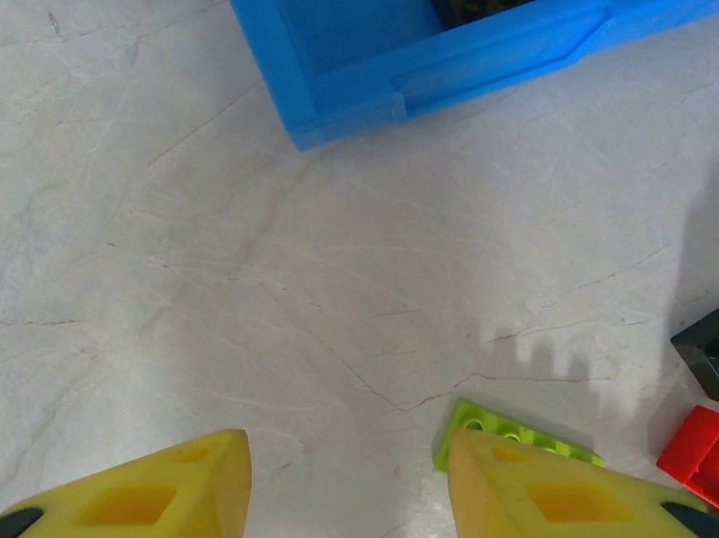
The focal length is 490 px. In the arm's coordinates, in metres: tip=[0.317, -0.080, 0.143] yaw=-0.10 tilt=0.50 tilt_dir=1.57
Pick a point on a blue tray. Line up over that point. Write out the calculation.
Blue tray: at (353, 49)
Going straight down, the gripper lands at: (362, 363)
Error right in the image ≈ -0.002 m
Error up in the image ≈ 0.139 m
Image right, in the arm's axes = (cos(yaw), sin(yaw)) = (cos(-0.10), sin(-0.10)) = (0.995, -0.100)
Image up, in the arm's axes = (-sin(yaw), cos(yaw)) = (0.100, 0.995)
Move = error right × image right + error up × image up = -0.002 × (0.995, -0.100) + 0.139 × (0.100, 0.995) = (0.012, 0.139) m
Goal = tip + move = (0.317, -0.080) + (0.012, 0.139) = (0.329, 0.059) m
Distance to move = √(0.012² + 0.139²) = 0.140 m
Lined up before the move (within 0.02 m)? 0.140 ≥ 0.02, so no
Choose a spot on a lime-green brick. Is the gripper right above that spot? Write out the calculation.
Lime-green brick: at (469, 416)
Going straight down, the gripper lands at: (362, 363)
Error right in the image ≈ 0.044 m
Error up in the image ≈ -0.022 m
Image right, in the arm's axes = (cos(yaw), sin(yaw)) = (cos(-0.10), sin(-0.10)) = (0.995, -0.100)
Image up, in the arm's axes = (-sin(yaw), cos(yaw)) = (0.100, 0.995)
Move = error right × image right + error up × image up = 0.044 × (0.995, -0.100) + (-0.022) × (0.100, 0.995) = (0.042, -0.026) m
Goal = tip + move = (0.317, -0.080) + (0.042, -0.026) = (0.359, -0.106) m
Distance to move = √(0.042² + (-0.026)²) = 0.049 m
Lined up (within 0.02 m)? 0.049 ≥ 0.02, so no
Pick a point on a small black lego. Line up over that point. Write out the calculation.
Small black lego: at (715, 345)
Going straight down, the gripper lands at: (362, 363)
Error right in the image ≈ 0.140 m
Error up in the image ≈ 0.009 m
Image right, in the arm's axes = (cos(yaw), sin(yaw)) = (cos(-0.10), sin(-0.10)) = (0.995, -0.100)
Image up, in the arm's axes = (-sin(yaw), cos(yaw)) = (0.100, 0.995)
Move = error right × image right + error up × image up = 0.140 × (0.995, -0.100) + 0.009 × (0.100, 0.995) = (0.140, -0.005) m
Goal = tip + move = (0.317, -0.080) + (0.140, -0.005) = (0.457, -0.085) m
Distance to move = √(0.140² + (-0.005)²) = 0.140 m
Lined up before the move (within 0.02 m)? 0.140 ≥ 0.02, so no
